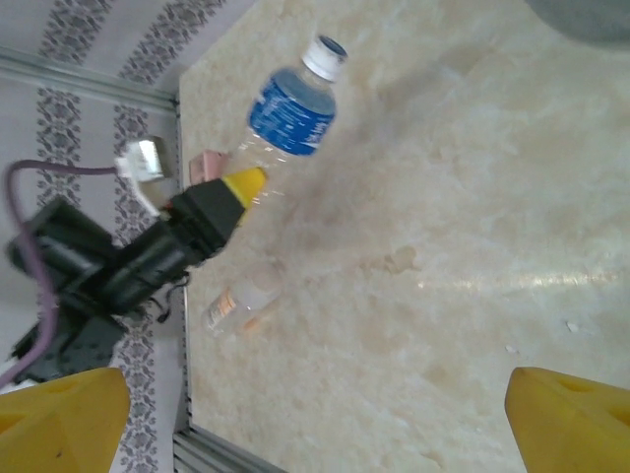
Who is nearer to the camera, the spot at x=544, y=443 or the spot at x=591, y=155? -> the spot at x=544, y=443
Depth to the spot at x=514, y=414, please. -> approximately 9.2 cm
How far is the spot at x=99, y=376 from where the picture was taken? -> approximately 8.4 cm
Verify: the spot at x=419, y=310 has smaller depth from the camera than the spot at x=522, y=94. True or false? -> false
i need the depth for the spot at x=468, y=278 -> approximately 34.7 cm
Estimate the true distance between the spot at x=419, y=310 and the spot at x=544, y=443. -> approximately 30.8 cm
